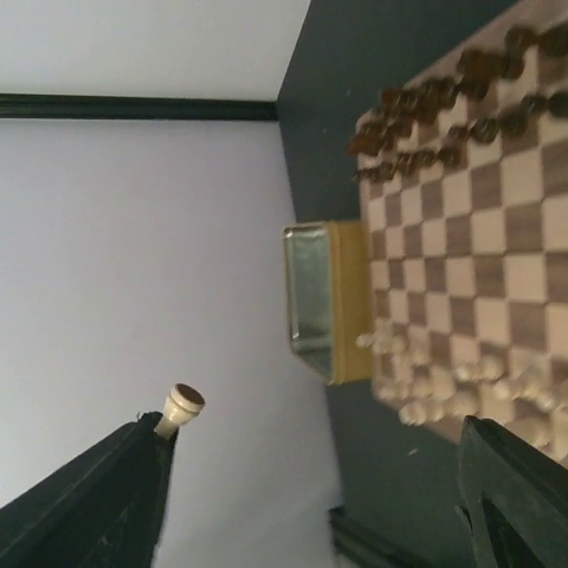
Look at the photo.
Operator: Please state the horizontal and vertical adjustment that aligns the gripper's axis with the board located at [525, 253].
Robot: Move the gripper 0.129 meters right and 0.029 meters down.
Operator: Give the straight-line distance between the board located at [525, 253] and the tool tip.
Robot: It measures 0.224 meters.
